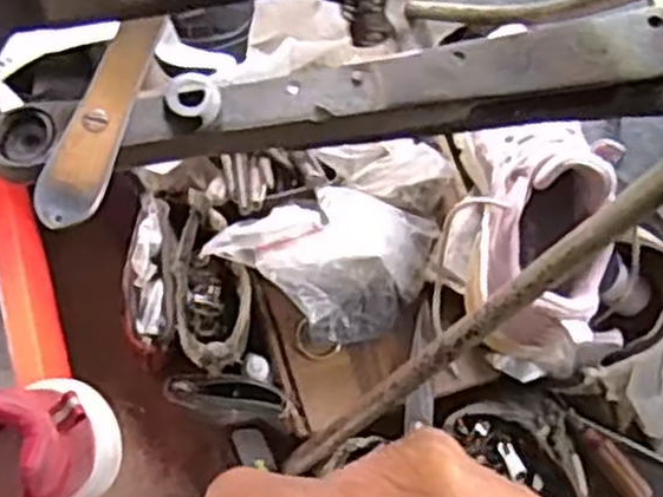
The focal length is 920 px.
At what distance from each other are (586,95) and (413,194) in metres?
0.32

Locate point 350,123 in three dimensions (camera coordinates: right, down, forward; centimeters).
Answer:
(0.6, -4.4, 32.1)

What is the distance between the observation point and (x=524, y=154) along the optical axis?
22.92 inches

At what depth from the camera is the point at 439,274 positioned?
64.5 cm

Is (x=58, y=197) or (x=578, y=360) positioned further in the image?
(x=578, y=360)

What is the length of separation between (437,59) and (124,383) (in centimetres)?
45.8

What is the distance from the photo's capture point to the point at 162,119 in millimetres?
316

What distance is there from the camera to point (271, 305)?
2.141 ft

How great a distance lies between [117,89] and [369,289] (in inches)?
13.35

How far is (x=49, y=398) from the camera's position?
515mm

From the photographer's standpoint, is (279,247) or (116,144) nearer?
(116,144)

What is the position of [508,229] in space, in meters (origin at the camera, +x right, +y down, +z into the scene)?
(0.109, -0.013, 0.574)

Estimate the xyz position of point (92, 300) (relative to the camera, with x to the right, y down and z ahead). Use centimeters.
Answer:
(-18.4, 3.9, 70.8)

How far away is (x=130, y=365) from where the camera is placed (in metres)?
0.71

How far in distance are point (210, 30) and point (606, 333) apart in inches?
13.94

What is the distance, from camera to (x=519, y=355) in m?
0.64

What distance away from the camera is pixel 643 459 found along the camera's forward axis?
2.284ft

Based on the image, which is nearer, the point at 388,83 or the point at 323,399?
the point at 388,83

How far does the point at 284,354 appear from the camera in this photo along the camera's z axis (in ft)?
2.13

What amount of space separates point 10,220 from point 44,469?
195mm

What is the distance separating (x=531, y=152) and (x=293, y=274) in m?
0.17
